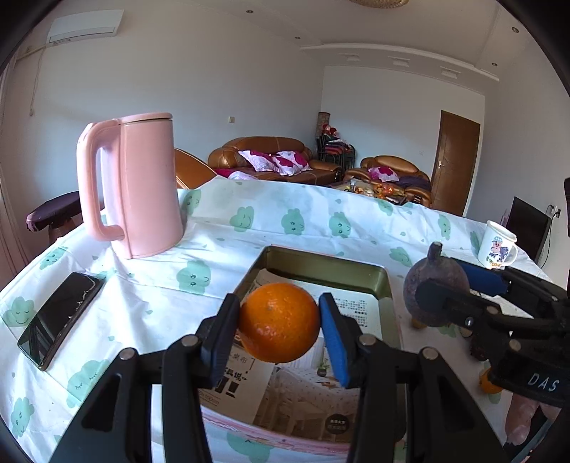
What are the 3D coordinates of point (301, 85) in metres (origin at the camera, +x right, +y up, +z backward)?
(0.434, 3.026, -3.352)

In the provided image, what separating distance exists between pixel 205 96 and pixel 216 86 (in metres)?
0.23

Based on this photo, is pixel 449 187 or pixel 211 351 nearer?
pixel 211 351

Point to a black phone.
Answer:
[59,321]

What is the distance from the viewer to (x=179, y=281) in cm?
24.6

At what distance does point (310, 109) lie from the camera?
382.6 centimetres

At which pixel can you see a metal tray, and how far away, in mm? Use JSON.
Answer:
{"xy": [387, 281], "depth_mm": 215}

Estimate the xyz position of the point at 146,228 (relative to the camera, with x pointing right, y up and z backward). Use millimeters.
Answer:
(-198, 24, -283)

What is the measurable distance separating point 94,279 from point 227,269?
0.20m

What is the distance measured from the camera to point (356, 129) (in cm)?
386.4

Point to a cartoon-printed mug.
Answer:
[497, 246]

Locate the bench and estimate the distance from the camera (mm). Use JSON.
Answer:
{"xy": [314, 217], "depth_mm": 422}

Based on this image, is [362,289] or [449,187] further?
[449,187]

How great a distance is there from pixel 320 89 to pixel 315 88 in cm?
20.8

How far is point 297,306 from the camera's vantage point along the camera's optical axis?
107 mm

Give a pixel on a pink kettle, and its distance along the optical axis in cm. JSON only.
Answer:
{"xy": [143, 185], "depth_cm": 25.8}

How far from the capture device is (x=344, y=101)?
3760 mm

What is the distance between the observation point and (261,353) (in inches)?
3.97

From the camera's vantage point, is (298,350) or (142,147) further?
(142,147)

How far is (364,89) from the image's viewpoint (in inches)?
134.60

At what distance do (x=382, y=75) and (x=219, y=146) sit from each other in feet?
11.94

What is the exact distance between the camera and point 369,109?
3.55 m
